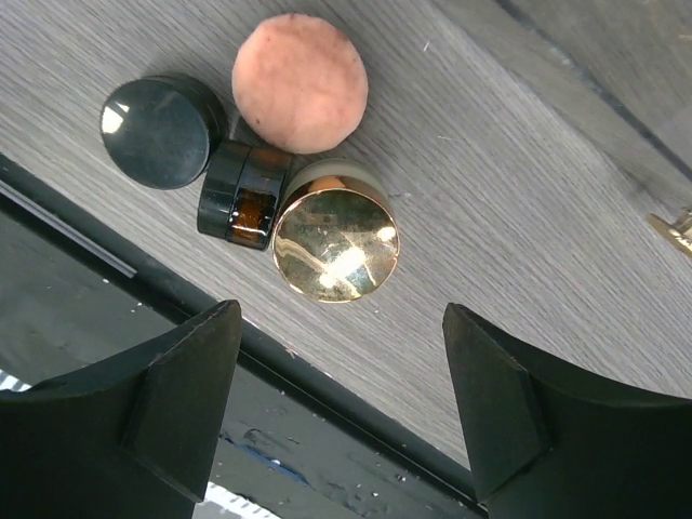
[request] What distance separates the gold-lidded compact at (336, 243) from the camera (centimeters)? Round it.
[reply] 18 centimeters
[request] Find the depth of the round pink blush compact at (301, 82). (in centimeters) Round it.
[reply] 18 centimeters
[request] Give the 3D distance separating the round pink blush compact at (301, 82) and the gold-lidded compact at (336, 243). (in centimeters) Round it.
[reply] 7 centimeters
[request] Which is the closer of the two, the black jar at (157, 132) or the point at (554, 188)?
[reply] the black jar at (157, 132)
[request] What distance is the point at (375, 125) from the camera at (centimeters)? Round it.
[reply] 20 centimeters
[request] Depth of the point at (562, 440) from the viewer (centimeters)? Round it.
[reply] 7 centimeters
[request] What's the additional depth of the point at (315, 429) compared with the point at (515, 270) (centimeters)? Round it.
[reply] 6 centimeters
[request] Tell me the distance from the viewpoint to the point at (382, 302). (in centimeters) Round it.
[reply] 25 centimeters
